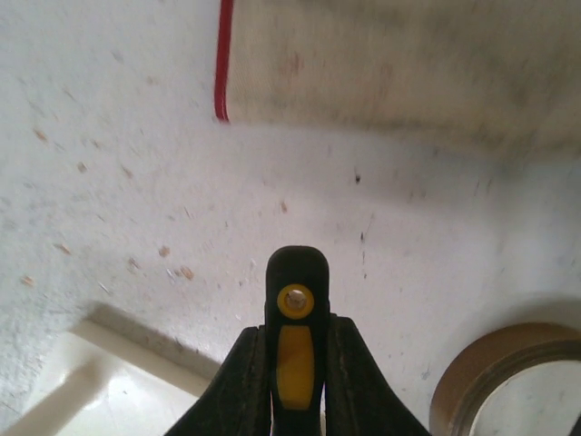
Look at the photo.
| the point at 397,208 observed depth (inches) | 6.4 |
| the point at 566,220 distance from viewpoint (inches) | 6.4 |
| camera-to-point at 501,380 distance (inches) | 5.9 |
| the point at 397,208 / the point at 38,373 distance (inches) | 7.4 |
